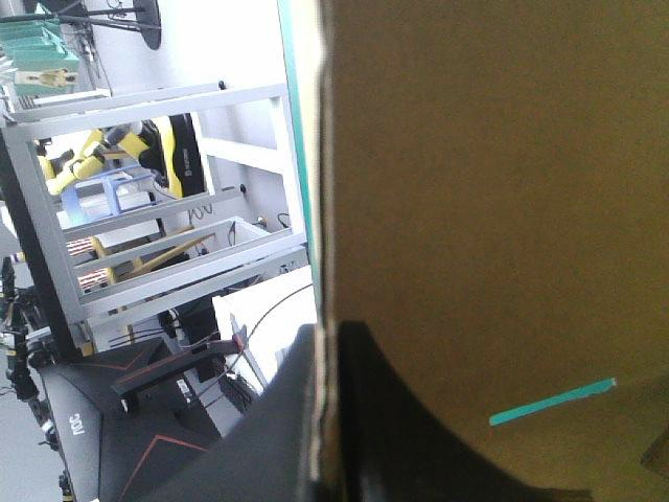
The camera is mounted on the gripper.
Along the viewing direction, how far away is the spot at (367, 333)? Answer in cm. 11.0 centimeters
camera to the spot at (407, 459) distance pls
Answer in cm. 6.7 centimeters
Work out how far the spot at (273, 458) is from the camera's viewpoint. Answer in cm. 6.7 centimeters
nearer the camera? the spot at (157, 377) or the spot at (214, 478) the spot at (214, 478)
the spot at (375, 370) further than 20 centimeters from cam no
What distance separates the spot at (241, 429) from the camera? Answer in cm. 7.6 centimeters
